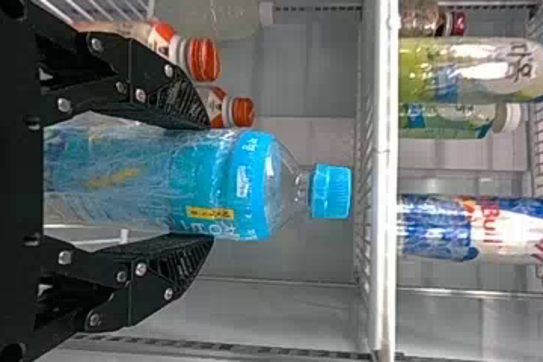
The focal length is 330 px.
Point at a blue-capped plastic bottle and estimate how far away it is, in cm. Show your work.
Position in the image: (214, 183)
Opposite edges: (195, 233), (198, 133)
Span in pixels = √((198 - 195)² + (233 - 133)²) = 100 px
Actual span ≈ 5.6 cm
Distance = focal length × actual span / span in pixels = 330 × 5.6 / 100 = 18.5 cm
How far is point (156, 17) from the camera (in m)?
0.42
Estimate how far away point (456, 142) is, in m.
0.53
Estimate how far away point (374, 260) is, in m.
0.20
